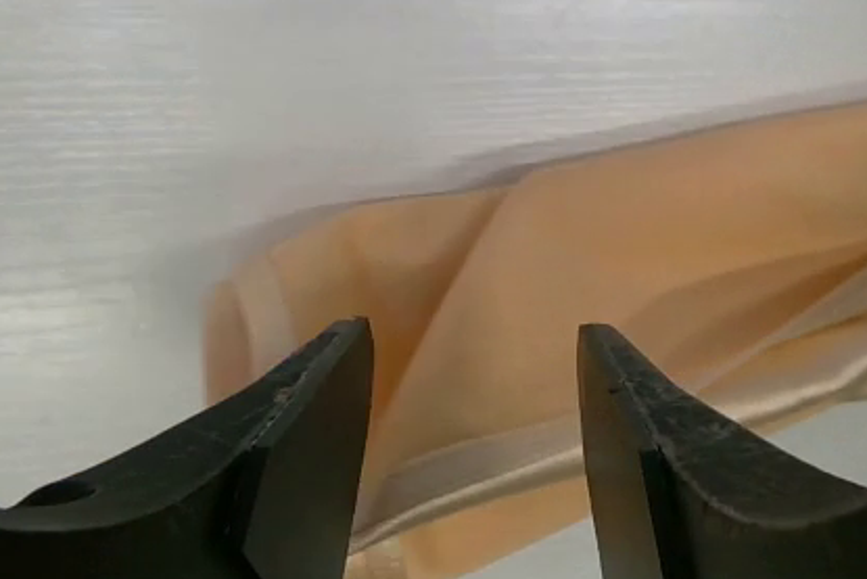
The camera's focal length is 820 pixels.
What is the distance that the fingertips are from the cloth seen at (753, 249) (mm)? 106
